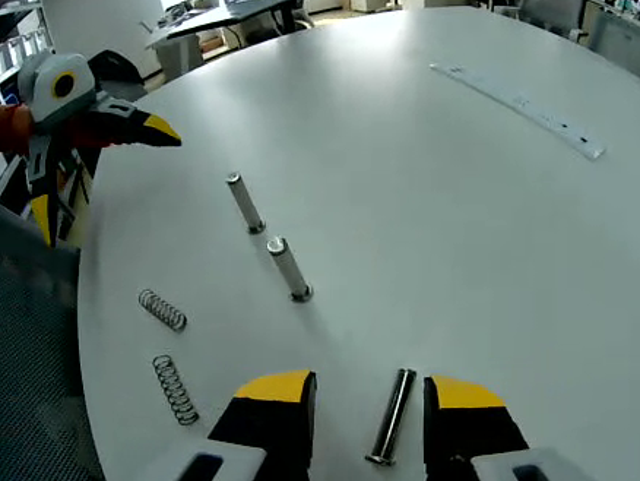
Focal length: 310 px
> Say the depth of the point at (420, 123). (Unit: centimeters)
Somewhere near 31.8 cm.
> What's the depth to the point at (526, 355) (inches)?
The camera is 6.1 in from the point at (526, 355).
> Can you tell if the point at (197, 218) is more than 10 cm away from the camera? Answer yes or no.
Yes
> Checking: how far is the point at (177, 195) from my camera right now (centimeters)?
The depth is 31.5 cm.
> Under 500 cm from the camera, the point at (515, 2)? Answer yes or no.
Yes
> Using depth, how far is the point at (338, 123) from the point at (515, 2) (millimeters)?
That's roughly 4131 mm.
